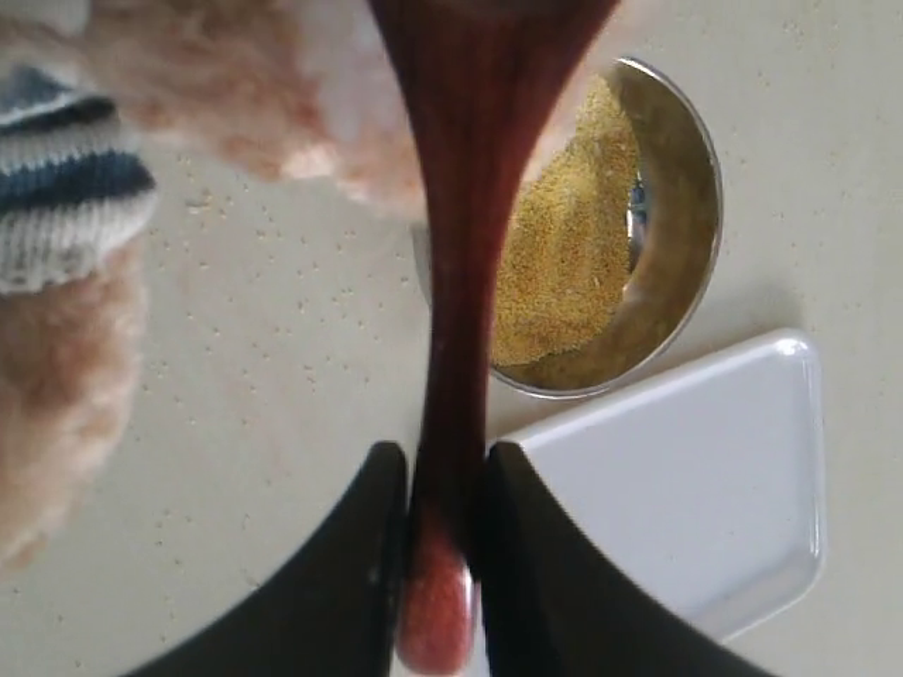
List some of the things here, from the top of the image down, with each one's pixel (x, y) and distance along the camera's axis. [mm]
stainless steel bowl: [675, 236], 312 mm
white plastic tray: [701, 480], 424 mm

